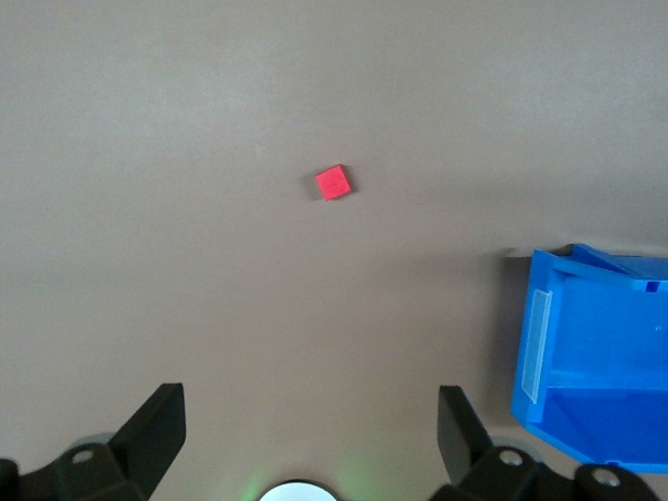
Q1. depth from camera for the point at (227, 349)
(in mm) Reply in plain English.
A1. Seen from the camera, the point at (227, 349) lies at a depth of 629 millimeters.

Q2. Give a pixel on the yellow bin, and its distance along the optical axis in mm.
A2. I can't spot any yellow bin.

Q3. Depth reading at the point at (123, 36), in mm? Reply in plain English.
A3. The distance between the lens and the point at (123, 36) is 534 millimeters.

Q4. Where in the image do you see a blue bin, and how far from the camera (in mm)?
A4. (532, 344), 556 millimeters

